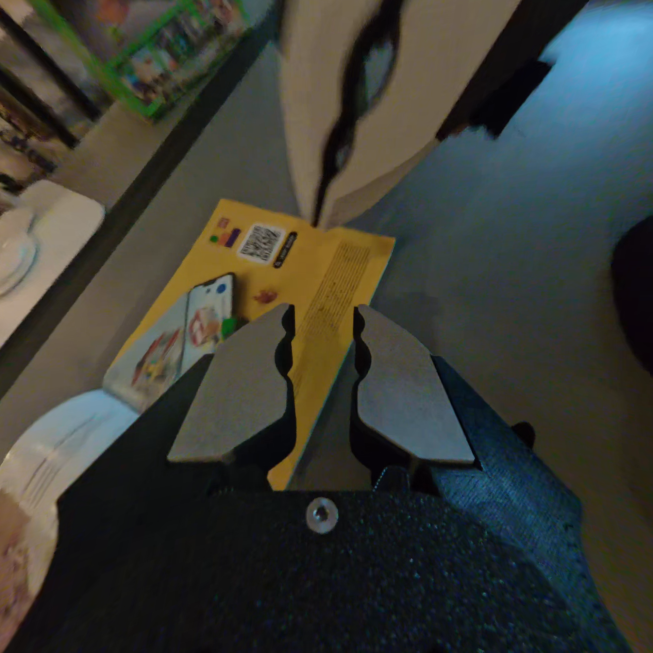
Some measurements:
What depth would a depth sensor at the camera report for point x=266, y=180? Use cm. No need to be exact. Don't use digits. twenty-seven centimetres
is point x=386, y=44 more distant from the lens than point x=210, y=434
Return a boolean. true
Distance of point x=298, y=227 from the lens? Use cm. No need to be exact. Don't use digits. twenty-four centimetres
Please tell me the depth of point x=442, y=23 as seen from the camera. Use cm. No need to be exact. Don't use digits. seven centimetres
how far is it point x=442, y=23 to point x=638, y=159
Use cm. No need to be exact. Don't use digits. twenty-three centimetres
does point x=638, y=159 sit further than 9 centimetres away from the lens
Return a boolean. true
